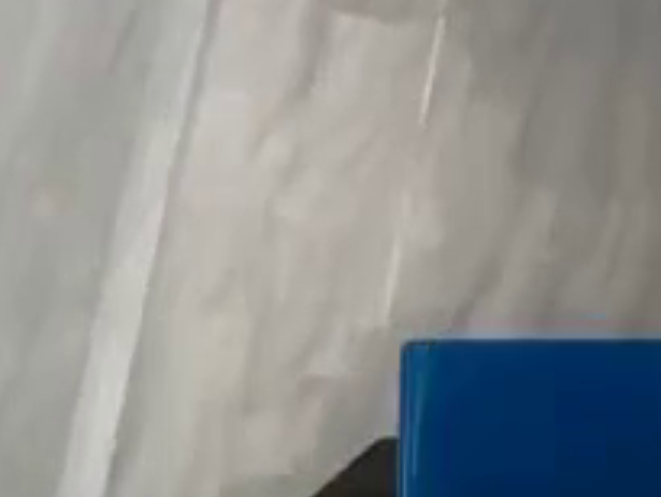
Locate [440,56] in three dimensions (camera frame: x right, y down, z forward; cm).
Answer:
(1.3, -2.2, 11.9)

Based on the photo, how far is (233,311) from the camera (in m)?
0.118

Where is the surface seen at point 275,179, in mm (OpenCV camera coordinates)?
(-6, -8, 119)

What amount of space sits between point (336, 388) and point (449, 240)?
2.1cm

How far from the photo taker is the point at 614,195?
0.376 feet

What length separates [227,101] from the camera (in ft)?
0.397

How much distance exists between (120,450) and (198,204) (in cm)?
2.8

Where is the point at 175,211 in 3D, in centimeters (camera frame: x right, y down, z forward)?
(-1.7, -0.4, 12.0)

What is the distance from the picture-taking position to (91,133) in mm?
122

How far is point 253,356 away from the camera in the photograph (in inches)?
4.60

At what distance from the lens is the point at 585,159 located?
115 millimetres

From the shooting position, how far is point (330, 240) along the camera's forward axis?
11.8 cm

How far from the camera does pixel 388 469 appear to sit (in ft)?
0.302

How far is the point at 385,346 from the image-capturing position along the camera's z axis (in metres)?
0.115

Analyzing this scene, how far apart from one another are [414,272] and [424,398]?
0.117 ft

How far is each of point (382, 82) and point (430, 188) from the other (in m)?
0.013

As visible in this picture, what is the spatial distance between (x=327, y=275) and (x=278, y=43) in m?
0.027

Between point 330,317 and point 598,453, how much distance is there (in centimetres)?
4.4
